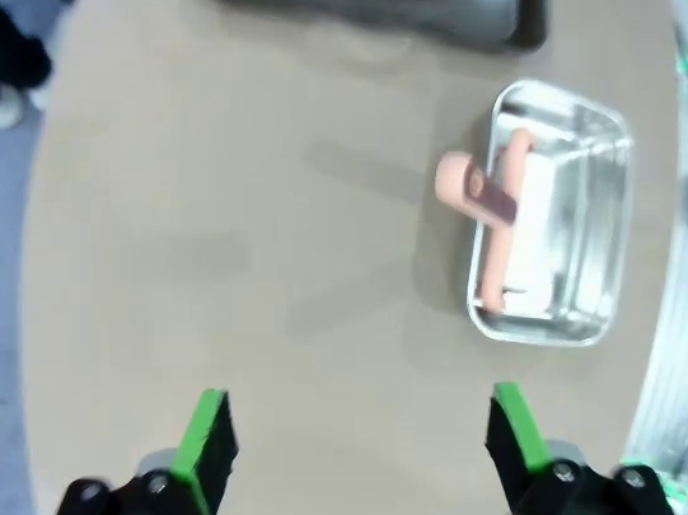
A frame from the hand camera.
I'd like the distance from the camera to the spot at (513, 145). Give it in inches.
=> 12.0 in
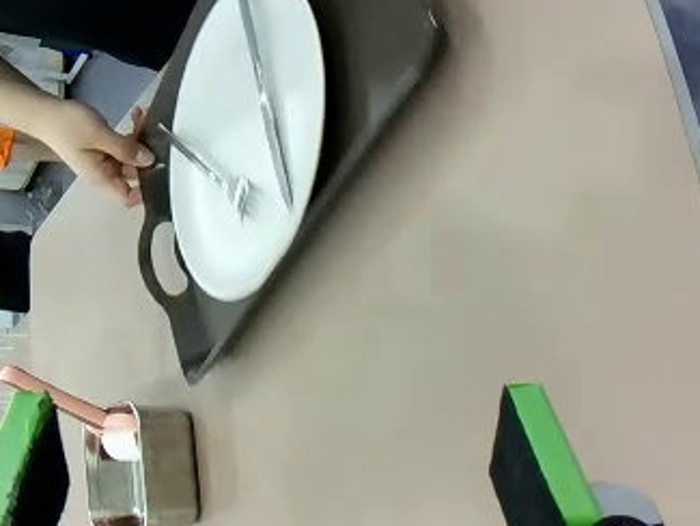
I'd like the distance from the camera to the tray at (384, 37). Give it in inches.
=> 17.7 in
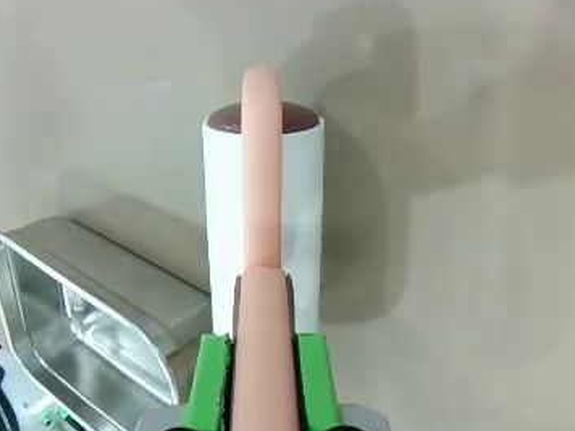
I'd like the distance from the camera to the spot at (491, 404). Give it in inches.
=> 9.1 in
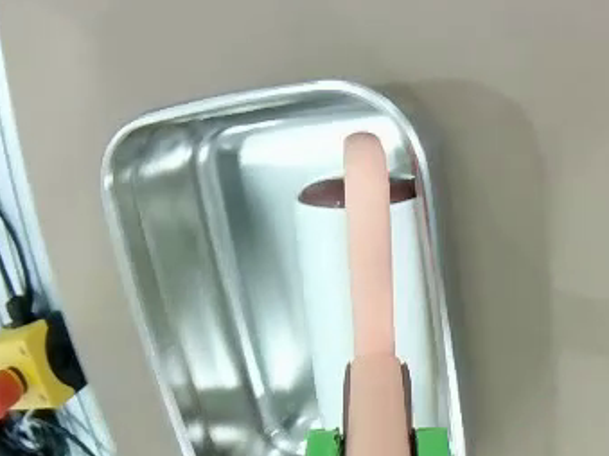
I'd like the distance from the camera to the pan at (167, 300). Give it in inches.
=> 10.7 in
